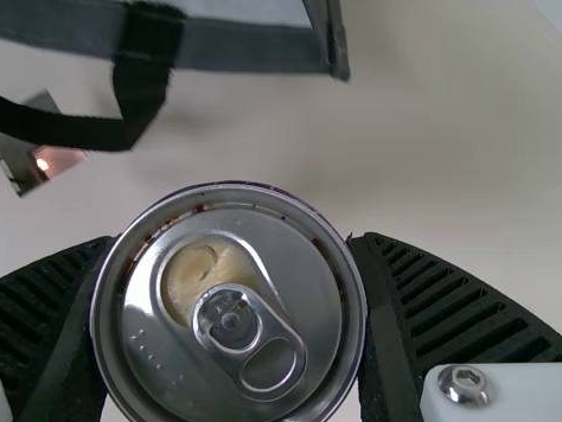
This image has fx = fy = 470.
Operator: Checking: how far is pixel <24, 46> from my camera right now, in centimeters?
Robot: 37.6 centimeters
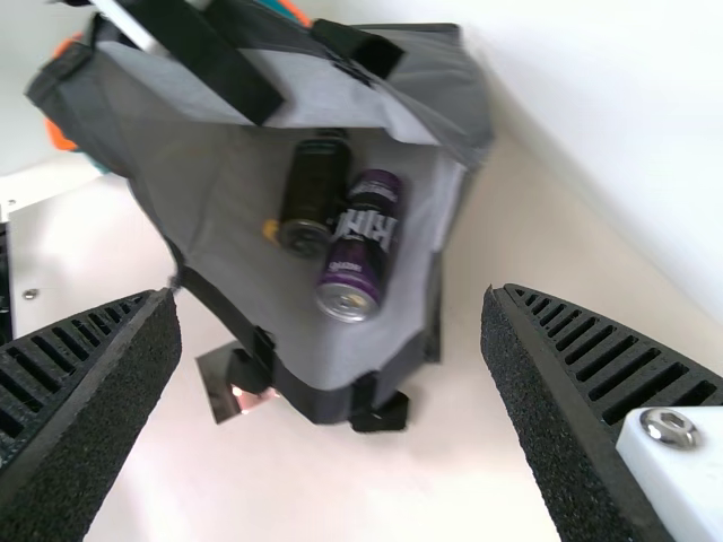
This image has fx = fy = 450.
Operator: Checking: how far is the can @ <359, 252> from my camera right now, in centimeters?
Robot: 38.8 centimeters
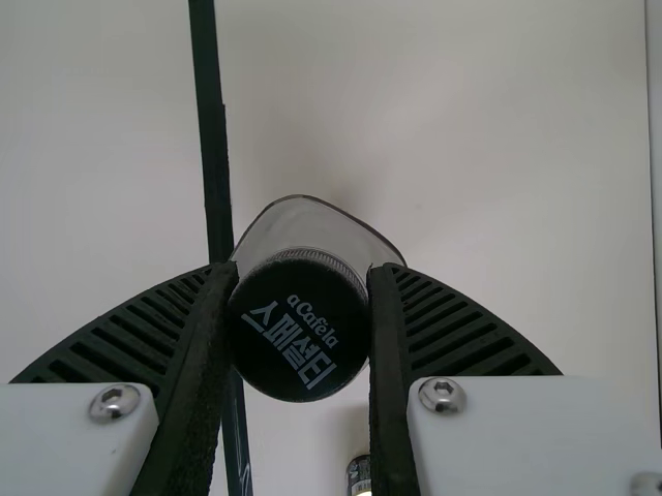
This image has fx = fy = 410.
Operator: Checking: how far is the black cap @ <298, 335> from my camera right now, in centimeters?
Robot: 10.1 centimeters
